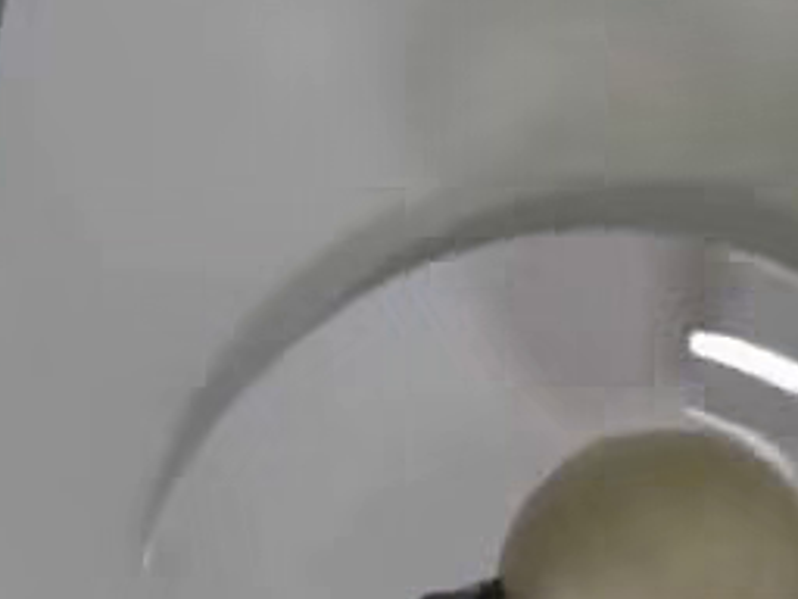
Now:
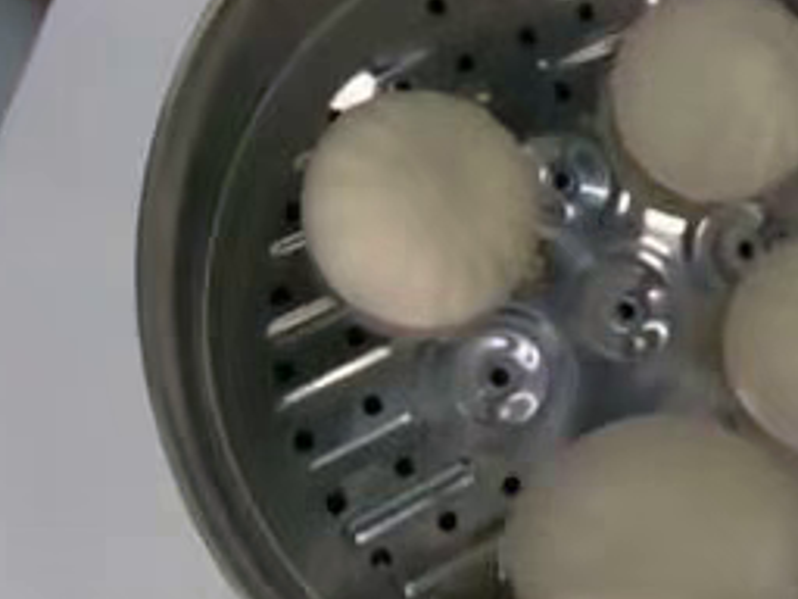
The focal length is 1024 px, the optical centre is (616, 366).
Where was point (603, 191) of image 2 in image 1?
out of view
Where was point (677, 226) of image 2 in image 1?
out of view
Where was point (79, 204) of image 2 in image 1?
out of view
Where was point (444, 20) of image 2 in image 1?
out of view
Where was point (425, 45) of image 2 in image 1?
out of view
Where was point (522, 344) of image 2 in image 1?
out of view
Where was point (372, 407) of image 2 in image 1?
out of view
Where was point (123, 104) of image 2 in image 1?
out of view
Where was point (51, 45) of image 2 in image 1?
out of view
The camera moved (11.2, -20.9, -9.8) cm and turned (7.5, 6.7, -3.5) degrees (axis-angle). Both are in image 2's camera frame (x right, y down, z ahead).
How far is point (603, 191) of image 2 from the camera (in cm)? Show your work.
Same point in image 1: out of view, so can't triangulate
Estimated depth: about 36.9 cm
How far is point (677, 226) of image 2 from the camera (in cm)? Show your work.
Same point in image 1: out of view, so can't triangulate
Estimated depth: about 37.3 cm
